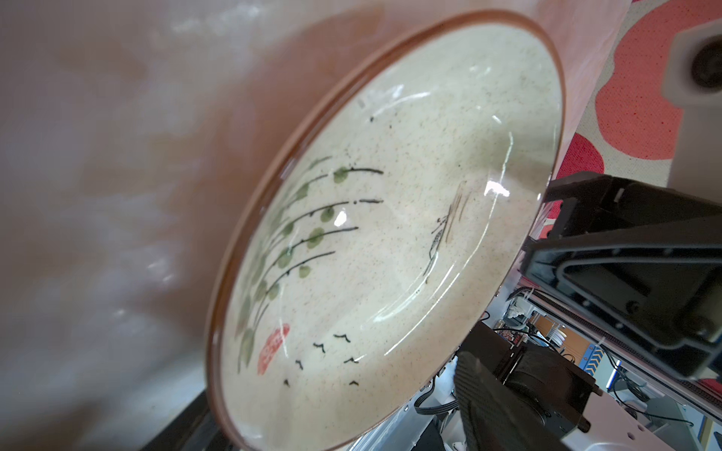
### Checking alignment with the cream bamboo-drawn plate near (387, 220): does the arm go left or right?
The cream bamboo-drawn plate? right.

### From the wrist camera's point of view, how high or low is the cream bamboo-drawn plate relative to the gripper's aim?
It's 0.035 m up.

### Moving forward 0.08 m along where it's aimed, does the hand stay short of the cream bamboo-drawn plate? Write 1 for yes and 0 for no.
0

